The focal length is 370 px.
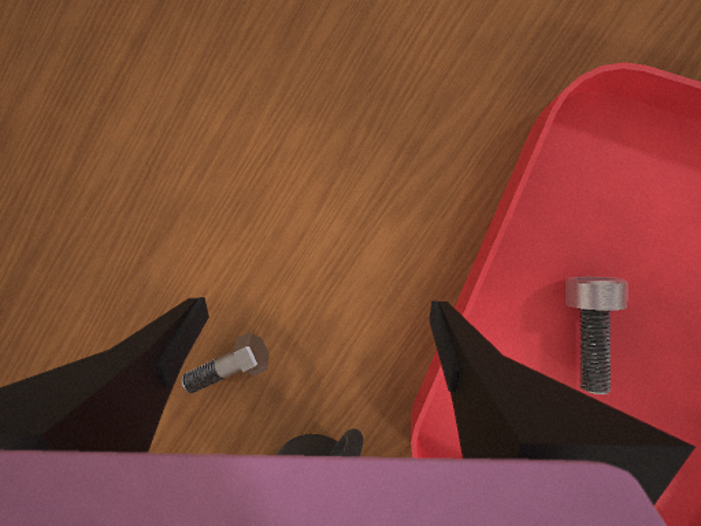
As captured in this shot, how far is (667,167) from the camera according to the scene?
0.223m

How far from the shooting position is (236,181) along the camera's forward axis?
26.7 cm

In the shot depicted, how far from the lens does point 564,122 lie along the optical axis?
9.06 inches

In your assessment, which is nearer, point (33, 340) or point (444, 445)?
point (444, 445)

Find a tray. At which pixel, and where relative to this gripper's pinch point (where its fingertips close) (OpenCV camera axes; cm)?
(598, 223), offset (16.2, -3.7, 12.4)

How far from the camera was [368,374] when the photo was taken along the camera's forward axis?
10.29 inches

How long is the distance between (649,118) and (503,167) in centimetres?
8.6

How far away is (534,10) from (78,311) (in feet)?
1.264

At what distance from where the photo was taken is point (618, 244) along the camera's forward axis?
0.230 m

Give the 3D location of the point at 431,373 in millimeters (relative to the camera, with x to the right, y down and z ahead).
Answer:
(52, 70, 237)

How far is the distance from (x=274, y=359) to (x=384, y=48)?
0.226 meters

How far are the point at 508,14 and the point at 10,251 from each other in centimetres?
40.4

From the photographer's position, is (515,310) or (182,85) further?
(182,85)

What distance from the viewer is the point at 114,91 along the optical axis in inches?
10.92

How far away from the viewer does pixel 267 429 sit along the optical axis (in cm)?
27.5

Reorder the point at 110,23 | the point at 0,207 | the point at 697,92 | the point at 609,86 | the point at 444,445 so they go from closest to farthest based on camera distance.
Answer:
the point at 697,92, the point at 609,86, the point at 444,445, the point at 110,23, the point at 0,207

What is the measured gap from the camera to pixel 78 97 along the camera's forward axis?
11.11 inches

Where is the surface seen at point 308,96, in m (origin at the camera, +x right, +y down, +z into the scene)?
(-0.029, -0.114, 0.256)

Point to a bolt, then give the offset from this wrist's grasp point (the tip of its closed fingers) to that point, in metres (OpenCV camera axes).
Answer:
[596, 326], offset (0.150, 0.023, 0.107)
